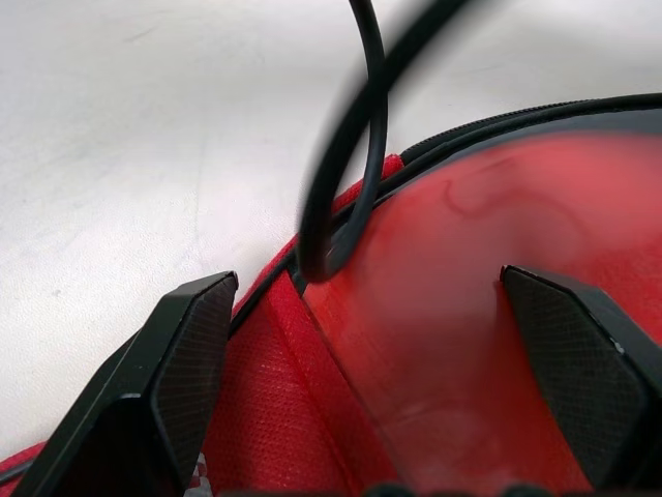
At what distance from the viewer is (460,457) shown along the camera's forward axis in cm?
8.5

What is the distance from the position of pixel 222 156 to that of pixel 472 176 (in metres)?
0.085

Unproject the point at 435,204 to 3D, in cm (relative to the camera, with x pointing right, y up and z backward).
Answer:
(3.2, 1.3, -12.0)

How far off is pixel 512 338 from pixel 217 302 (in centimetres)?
6.9

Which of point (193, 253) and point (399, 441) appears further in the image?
point (193, 253)

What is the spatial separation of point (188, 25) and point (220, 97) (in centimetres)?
6.4

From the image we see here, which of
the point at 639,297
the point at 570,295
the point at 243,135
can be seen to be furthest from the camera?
the point at 243,135

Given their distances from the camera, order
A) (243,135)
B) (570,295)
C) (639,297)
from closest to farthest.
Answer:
(570,295)
(639,297)
(243,135)

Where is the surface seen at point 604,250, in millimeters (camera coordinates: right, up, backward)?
(74, 0, -107)

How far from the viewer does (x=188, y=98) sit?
16.7cm

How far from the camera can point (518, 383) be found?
0.318 feet

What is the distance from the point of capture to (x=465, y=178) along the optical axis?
123mm

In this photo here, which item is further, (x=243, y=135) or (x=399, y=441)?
(x=243, y=135)

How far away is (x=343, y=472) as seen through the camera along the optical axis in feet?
0.267

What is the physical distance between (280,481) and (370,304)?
0.044 meters

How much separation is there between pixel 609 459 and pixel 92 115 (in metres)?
0.195

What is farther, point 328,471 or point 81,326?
point 81,326

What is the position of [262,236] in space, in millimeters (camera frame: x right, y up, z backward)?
(-20, 4, -126)

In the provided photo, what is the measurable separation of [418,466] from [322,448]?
0.020 meters

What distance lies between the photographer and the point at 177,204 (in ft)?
0.447

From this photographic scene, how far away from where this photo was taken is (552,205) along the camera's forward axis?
11.5 cm

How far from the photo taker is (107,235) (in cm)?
13.1

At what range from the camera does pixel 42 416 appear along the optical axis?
9.9 cm
